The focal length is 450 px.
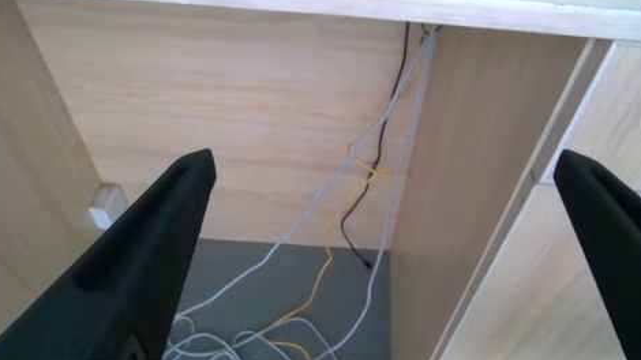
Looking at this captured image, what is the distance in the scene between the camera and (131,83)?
2.994 ft

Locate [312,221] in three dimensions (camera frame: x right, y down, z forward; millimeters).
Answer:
(-19, 108, 1167)

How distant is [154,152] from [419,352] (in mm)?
701

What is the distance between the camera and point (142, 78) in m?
0.90

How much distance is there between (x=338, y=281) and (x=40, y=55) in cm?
79.2

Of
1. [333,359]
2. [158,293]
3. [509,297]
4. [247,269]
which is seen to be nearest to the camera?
[158,293]

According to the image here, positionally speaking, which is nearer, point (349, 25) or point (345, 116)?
point (349, 25)

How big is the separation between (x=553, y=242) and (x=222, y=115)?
0.70 metres

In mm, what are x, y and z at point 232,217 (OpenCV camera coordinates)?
(-225, 98, 1188)

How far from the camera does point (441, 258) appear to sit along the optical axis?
64.0 cm

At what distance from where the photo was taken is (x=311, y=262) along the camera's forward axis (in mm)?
1185

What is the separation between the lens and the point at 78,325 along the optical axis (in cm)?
7.6

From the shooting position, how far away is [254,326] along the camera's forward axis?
3.575 ft

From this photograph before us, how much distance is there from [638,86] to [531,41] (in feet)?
0.34

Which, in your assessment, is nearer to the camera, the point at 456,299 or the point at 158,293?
the point at 158,293

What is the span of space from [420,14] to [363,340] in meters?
0.92

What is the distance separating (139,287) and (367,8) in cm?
25.2

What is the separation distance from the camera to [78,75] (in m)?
0.91

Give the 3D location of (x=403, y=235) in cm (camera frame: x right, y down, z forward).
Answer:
(18.0, 12.3, 98.8)

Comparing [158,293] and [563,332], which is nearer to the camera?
[158,293]

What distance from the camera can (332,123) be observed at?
36.62 inches

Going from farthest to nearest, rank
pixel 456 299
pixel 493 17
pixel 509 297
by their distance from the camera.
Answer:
1. pixel 456 299
2. pixel 509 297
3. pixel 493 17

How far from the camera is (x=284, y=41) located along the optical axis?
811 mm
